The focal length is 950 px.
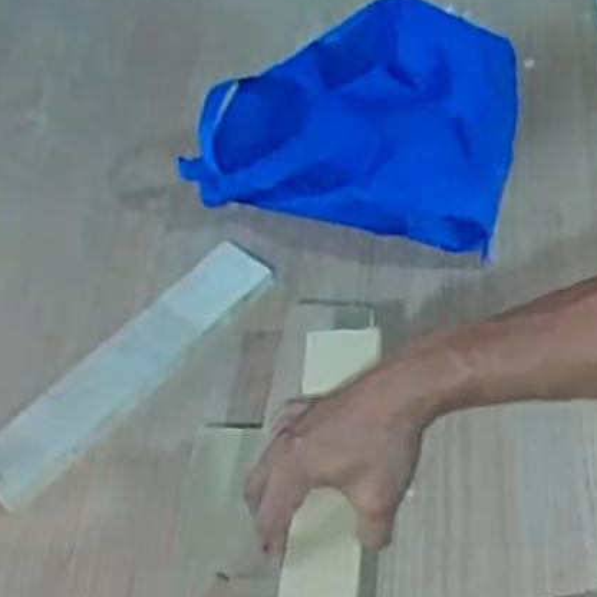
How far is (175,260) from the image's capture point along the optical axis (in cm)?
90.6

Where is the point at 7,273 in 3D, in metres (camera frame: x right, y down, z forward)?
(-0.267, -0.021, 0.934)

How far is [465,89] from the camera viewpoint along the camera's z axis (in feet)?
2.915

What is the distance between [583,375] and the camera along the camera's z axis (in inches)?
18.73

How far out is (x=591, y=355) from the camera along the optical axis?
467 mm

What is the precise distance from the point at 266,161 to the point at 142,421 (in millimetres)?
260

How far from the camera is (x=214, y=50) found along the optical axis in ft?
4.411

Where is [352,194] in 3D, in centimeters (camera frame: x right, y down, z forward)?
(5.0, -9.2, 85.9)

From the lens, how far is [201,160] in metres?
0.910

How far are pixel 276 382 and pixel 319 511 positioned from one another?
21.7cm

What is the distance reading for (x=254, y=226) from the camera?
898mm

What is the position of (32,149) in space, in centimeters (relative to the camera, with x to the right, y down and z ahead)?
(-24.8, -13.9, 95.9)

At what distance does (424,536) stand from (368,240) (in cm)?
30.9

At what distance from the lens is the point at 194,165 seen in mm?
909

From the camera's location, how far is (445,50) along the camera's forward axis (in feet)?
2.911

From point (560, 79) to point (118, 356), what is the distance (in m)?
0.553

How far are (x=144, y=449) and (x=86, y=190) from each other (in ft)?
0.948
